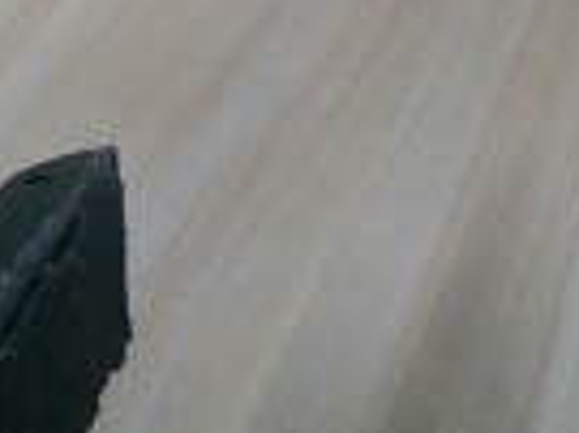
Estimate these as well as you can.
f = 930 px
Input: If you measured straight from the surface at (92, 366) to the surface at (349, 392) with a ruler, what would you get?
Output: 0.065 m.
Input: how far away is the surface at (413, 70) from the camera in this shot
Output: 0.172 m.
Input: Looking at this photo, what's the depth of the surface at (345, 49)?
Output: 0.174 m.
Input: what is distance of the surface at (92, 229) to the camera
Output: 0.086 m.
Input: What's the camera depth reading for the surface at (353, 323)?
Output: 0.151 m.
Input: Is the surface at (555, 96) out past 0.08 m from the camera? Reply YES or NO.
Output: YES.
